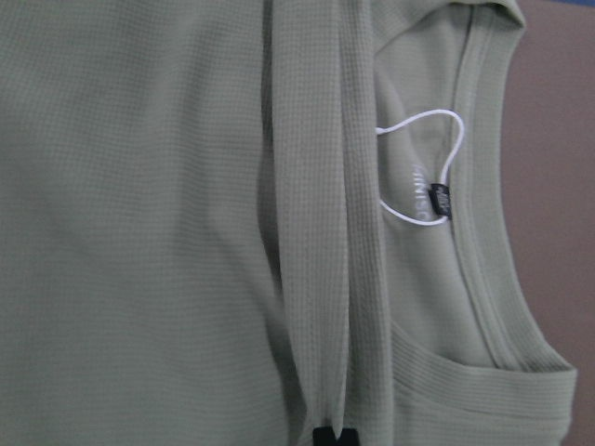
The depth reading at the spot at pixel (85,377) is 0.158 m.
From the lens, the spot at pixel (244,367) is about 0.164 m away.
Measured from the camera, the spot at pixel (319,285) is 0.155 m away.
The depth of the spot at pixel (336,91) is 0.167 m.
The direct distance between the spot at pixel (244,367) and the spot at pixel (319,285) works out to 0.044 m.
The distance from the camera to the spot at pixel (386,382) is 0.162 m.
